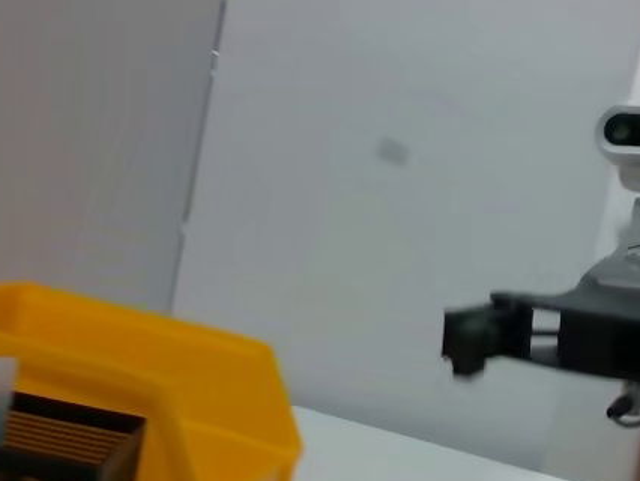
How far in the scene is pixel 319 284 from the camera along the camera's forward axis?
0.94 metres

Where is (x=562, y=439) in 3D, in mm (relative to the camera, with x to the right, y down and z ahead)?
(818, 672, 3058)

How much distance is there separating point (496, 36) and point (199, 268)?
0.38m

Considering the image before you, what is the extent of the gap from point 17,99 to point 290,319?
38.0cm

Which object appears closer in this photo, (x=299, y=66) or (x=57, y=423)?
(x=57, y=423)

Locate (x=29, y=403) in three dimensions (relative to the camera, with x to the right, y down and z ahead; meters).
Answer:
(-0.132, 0.074, 0.415)

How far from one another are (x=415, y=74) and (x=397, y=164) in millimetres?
88

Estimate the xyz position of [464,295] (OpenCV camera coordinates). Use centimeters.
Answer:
(14.3, 5.4, 89.7)

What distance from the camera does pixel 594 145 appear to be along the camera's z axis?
2.835 ft

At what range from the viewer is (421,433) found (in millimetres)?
911

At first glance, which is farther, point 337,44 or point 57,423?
point 337,44

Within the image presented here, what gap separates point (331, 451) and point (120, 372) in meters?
0.37

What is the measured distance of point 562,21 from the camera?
0.87 metres

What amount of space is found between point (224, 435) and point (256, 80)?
1.550 ft

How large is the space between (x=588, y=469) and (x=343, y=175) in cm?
243.0

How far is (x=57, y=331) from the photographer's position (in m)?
0.61

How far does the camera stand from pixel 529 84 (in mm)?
877

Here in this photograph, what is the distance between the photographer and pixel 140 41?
32.11 inches

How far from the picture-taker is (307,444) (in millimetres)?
791

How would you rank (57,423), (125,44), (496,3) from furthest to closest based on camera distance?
(496,3), (125,44), (57,423)

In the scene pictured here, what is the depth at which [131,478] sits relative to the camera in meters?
0.41

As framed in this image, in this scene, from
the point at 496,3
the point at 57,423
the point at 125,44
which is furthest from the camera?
the point at 496,3
